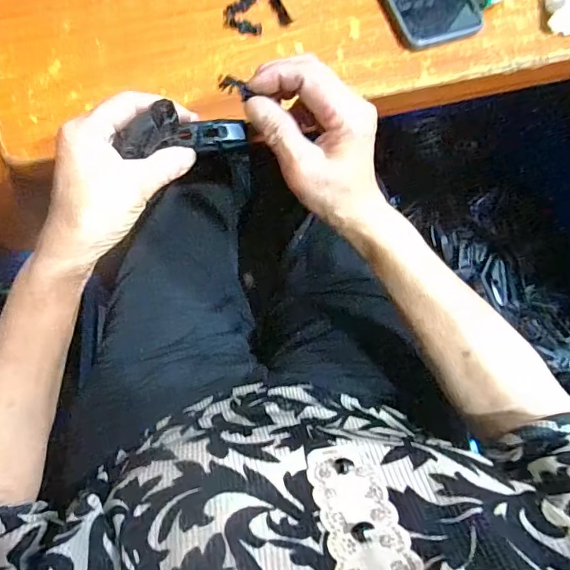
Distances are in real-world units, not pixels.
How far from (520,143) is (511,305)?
26.8 centimetres

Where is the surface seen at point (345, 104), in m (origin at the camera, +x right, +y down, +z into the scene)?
(0.037, -0.117, 0.292)

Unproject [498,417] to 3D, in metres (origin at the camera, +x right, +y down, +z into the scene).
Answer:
(0.150, 0.094, 0.357)

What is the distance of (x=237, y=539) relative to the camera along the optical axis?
0.22m

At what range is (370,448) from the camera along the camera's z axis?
0.941ft

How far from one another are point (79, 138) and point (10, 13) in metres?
0.22

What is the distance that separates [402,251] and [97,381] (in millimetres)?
306

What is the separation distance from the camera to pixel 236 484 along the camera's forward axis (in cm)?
25.0

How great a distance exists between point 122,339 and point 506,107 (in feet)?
2.36

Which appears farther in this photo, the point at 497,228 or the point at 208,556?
the point at 497,228

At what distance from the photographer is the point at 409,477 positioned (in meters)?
0.27

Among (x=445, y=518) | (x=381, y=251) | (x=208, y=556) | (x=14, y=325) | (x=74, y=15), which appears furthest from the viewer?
(x=74, y=15)

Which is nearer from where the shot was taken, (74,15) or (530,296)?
(74,15)

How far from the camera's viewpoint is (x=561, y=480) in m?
0.30

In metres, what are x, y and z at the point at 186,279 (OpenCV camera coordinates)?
(-0.107, -0.007, 0.472)

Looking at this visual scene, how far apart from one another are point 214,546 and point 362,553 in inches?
2.76

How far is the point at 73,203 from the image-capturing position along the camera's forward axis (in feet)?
0.92

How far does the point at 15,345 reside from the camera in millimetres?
289

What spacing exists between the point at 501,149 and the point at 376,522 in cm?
75.0

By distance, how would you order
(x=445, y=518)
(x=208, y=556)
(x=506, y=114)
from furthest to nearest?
(x=506, y=114) > (x=445, y=518) > (x=208, y=556)

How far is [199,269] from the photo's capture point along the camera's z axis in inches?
18.84

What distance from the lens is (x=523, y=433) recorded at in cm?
34.3

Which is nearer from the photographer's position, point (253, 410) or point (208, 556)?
point (208, 556)
